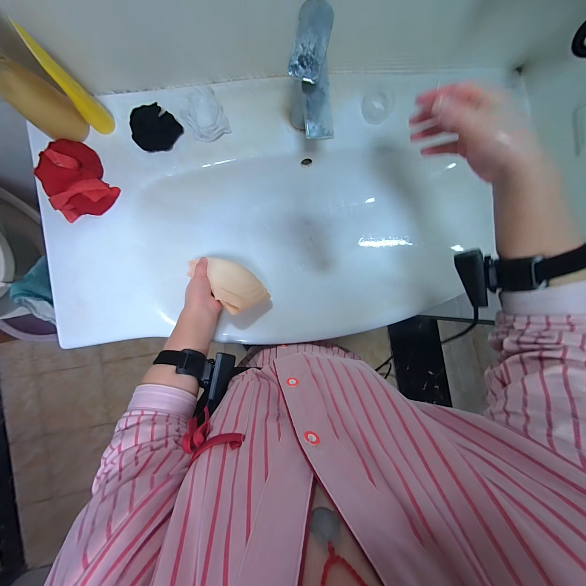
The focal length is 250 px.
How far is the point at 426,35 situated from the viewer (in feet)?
1.456

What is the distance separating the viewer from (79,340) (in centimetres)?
43.3

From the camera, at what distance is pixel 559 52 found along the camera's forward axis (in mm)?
476

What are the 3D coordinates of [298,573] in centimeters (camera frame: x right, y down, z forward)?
(0.3, 15.6, 13.8)

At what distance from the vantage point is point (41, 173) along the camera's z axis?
41.3cm

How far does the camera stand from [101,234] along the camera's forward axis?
44.3 cm

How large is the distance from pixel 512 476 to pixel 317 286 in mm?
466

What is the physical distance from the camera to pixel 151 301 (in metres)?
0.471

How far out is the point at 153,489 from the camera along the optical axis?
0.200m

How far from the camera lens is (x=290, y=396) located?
28.8 centimetres

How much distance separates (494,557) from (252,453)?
6.47 inches

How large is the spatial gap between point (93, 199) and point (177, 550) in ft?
1.674

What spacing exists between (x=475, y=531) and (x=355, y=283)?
0.489m

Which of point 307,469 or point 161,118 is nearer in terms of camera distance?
point 307,469

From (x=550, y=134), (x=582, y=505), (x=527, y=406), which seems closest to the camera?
(x=582, y=505)

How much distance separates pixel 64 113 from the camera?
0.407m

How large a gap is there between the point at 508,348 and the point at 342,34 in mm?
587

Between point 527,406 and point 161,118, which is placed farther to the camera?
point 161,118

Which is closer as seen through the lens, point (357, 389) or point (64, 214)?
point (357, 389)

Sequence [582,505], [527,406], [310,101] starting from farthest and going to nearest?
[310,101]
[527,406]
[582,505]

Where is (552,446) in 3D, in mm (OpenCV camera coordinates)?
(185, 110, 176)

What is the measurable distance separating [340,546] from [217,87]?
2.127ft

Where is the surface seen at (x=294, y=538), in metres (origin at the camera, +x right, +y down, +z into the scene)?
(0.001, 0.152, 0.153)
